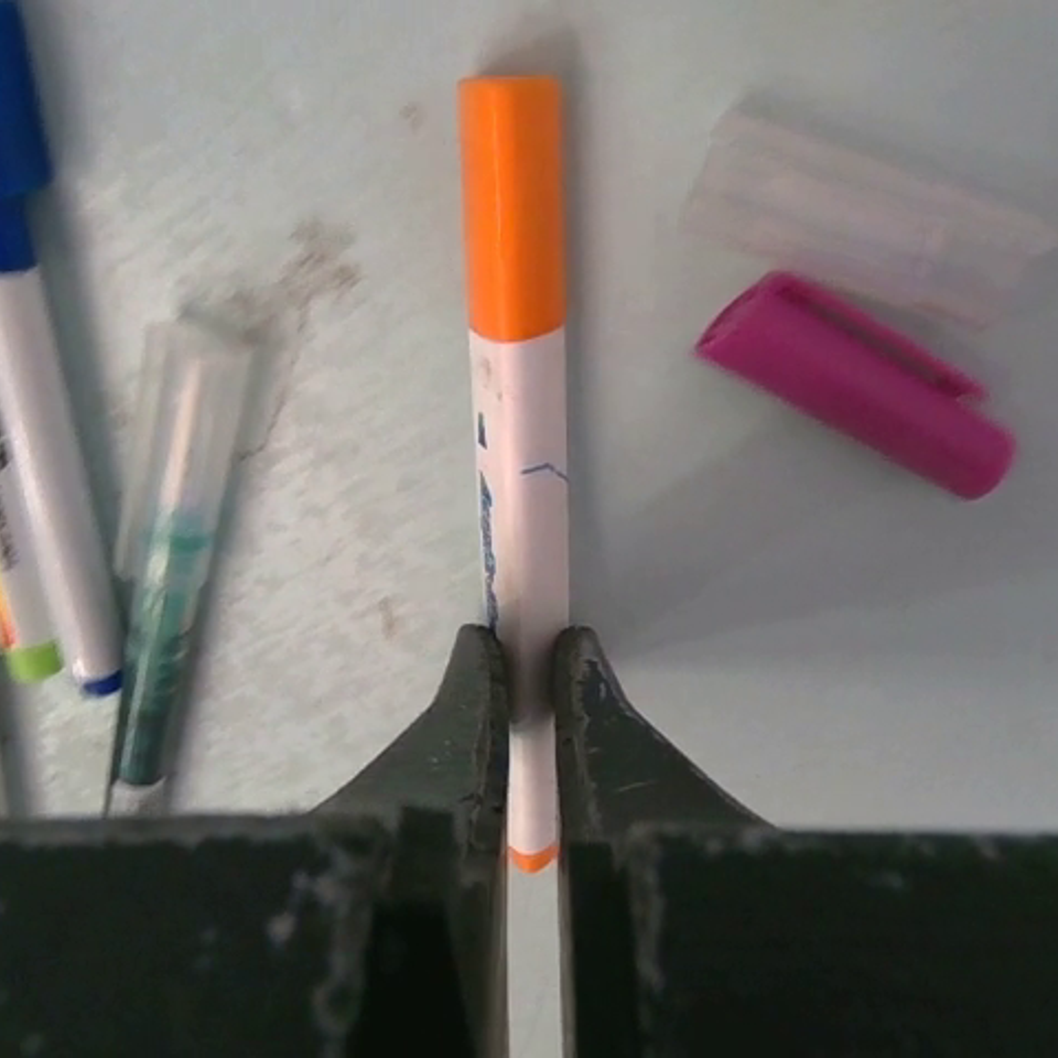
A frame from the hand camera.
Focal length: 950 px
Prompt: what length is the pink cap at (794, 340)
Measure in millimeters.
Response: Around 40 mm

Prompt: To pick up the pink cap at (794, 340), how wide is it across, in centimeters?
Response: Around 1.4 cm

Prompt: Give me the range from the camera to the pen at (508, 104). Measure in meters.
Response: Around 0.109 m

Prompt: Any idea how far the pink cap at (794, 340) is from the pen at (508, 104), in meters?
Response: Around 0.044 m

